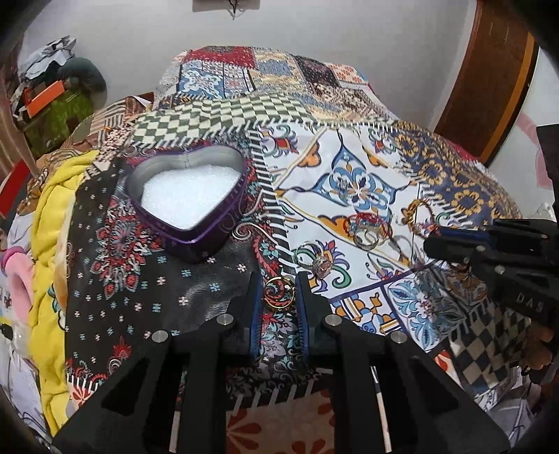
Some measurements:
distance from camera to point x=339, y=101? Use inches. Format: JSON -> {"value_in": 22.0}
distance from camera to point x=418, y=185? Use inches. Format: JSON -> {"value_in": 9.0}
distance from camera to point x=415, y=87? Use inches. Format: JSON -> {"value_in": 54.8}
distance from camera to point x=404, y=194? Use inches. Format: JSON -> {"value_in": 9.0}
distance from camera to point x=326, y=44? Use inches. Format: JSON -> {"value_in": 42.5}
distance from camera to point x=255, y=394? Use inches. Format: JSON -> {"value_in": 3.6}
